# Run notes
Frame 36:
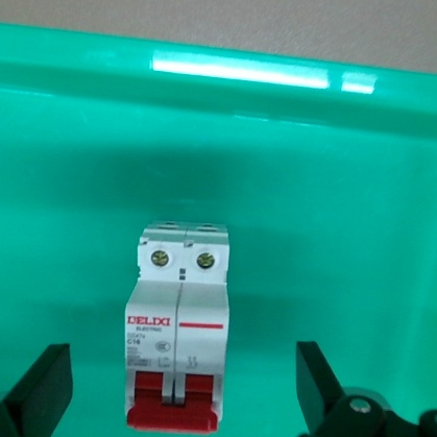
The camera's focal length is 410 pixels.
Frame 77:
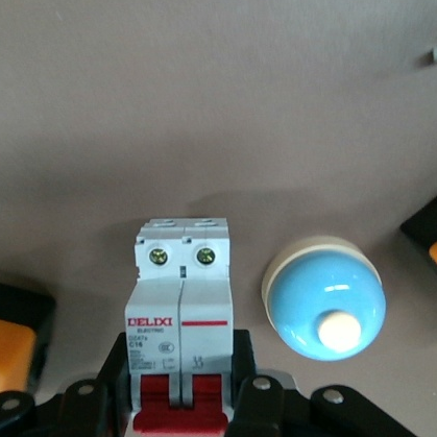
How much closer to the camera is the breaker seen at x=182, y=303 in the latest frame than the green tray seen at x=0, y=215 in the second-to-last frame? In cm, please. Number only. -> 5.7
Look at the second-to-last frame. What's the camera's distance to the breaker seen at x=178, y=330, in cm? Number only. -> 14.4
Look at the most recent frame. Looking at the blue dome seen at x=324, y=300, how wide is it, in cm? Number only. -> 6.2
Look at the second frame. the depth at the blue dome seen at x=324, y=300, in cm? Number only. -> 18.6
